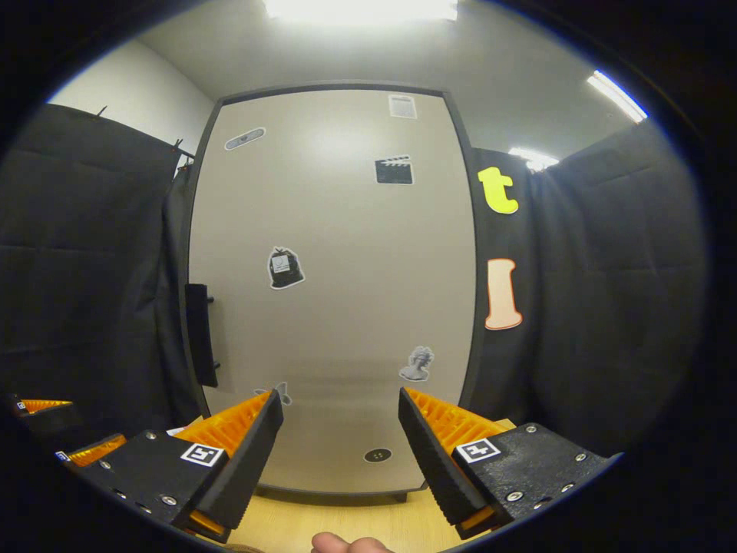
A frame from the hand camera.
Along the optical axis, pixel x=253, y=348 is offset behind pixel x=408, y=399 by 14.7 centimetres.
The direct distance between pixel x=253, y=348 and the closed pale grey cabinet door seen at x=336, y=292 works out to 13.8 centimetres.
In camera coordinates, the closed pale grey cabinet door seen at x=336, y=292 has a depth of 28.5 centimetres.
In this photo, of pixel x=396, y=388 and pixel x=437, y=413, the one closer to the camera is pixel x=437, y=413.
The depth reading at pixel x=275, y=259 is 28.1 centimetres.
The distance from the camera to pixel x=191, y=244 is 27.3 centimetres.
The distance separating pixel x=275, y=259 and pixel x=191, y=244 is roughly 13.4 centimetres.
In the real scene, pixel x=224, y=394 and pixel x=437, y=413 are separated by 31.7 centimetres, point to point.
